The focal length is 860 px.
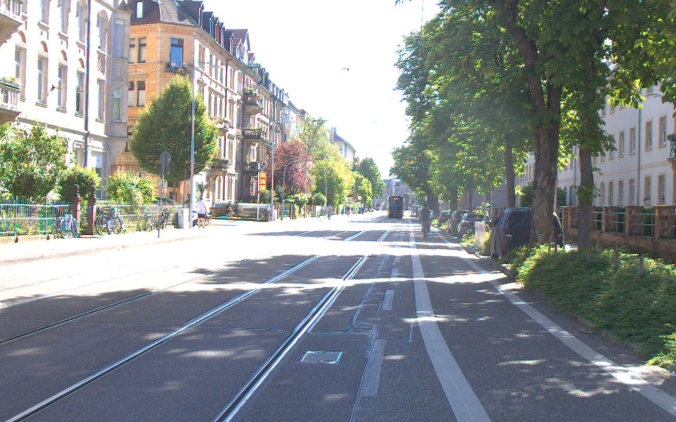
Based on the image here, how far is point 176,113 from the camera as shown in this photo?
2241 inches

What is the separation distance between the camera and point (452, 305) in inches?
520

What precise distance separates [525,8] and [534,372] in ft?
46.5

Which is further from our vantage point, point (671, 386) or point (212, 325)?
point (212, 325)

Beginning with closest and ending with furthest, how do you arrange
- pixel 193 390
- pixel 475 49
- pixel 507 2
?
pixel 193 390 < pixel 507 2 < pixel 475 49

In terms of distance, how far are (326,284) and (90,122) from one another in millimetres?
36616

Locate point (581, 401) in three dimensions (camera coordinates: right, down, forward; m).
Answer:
(1.92, 1.43, 6.79)

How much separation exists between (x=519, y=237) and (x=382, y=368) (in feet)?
60.0

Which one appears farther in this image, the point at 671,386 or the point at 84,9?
the point at 84,9

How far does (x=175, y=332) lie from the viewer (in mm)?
9842

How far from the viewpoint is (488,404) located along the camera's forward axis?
6.61 m

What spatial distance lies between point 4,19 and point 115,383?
3471 cm

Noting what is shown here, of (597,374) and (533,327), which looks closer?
(597,374)

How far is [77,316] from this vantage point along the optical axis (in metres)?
11.2

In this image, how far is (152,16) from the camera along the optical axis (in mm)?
71908

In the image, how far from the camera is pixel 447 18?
3491 centimetres

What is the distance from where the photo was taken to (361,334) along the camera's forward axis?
1012 cm

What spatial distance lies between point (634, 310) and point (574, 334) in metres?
0.94

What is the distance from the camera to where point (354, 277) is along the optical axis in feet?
57.6

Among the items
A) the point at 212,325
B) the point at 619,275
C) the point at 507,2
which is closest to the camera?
the point at 212,325

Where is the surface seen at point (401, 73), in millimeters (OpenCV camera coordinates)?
(4617, -9516, 62551)

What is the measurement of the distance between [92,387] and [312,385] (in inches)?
70.2

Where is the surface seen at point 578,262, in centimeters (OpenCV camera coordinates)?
(425, 87, 1518)
